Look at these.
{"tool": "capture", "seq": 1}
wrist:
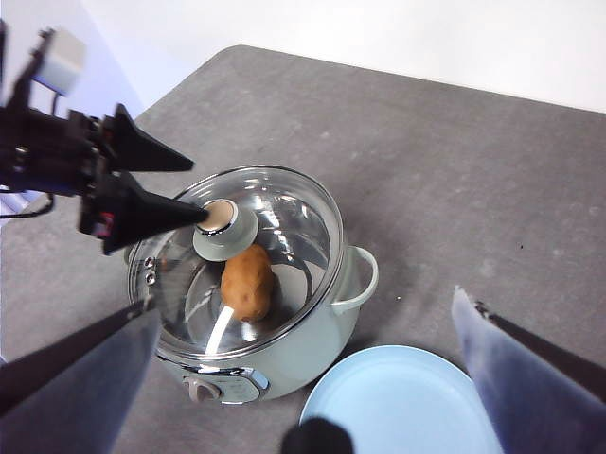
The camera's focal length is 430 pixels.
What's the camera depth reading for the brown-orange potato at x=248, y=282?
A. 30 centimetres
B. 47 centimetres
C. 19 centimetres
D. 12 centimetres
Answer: B.
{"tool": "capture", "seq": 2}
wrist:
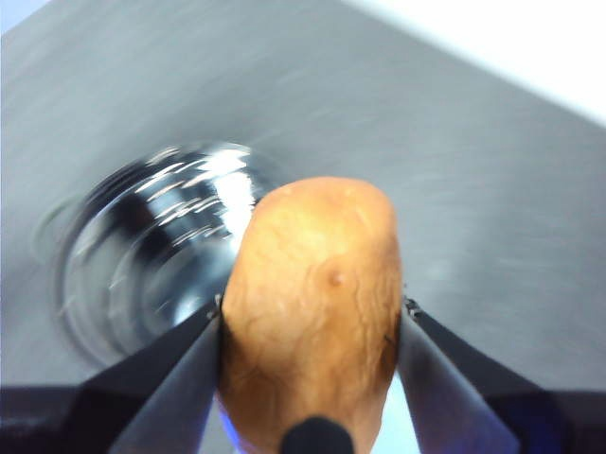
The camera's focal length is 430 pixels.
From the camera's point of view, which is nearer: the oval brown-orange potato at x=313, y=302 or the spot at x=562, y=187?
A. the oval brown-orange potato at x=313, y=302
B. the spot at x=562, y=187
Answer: A.
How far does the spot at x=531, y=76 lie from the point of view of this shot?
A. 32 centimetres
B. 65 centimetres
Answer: B.
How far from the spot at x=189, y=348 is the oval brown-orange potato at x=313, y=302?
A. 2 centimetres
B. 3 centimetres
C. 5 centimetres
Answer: B.
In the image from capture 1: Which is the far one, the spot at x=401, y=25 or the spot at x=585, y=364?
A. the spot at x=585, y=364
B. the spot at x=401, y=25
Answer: B.
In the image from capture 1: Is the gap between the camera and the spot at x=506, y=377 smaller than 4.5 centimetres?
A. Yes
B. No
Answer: B.
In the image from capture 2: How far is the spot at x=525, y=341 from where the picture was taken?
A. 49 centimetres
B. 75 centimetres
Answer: A.
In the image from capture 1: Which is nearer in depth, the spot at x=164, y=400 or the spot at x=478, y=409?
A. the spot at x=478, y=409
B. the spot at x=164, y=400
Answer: A.
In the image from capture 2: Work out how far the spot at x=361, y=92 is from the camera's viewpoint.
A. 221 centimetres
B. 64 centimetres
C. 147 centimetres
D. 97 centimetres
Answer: B.
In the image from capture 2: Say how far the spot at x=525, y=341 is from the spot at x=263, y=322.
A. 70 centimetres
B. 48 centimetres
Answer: B.
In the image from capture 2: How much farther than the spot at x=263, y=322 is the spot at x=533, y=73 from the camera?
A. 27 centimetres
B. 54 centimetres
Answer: B.
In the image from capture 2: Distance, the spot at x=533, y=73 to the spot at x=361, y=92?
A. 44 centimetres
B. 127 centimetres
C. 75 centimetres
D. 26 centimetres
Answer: D.
